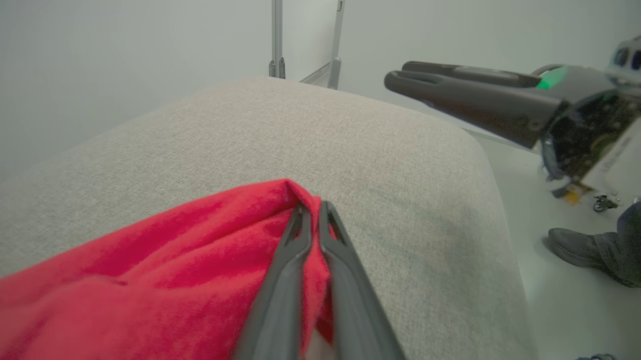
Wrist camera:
- Depth to point (519, 105), please.
- 0.093 metres
